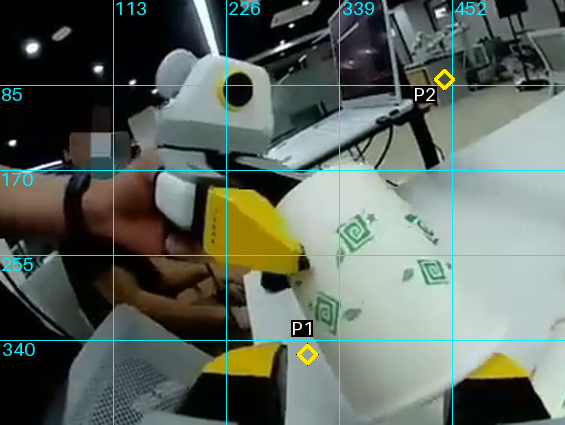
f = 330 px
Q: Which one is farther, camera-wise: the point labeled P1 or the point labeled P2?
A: The point labeled P2.
